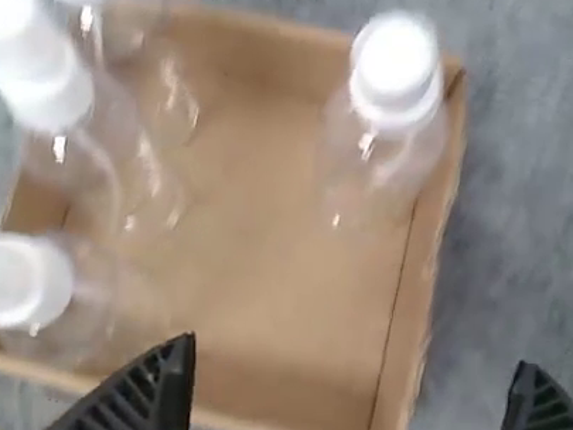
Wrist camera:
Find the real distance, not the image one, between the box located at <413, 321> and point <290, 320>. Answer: 2.2 inches.
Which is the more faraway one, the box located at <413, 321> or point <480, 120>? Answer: Point <480, 120>.
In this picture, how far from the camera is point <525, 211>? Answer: 11.1 inches.
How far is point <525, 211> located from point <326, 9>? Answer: 5.1 inches.
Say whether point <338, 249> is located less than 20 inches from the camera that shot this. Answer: Yes.
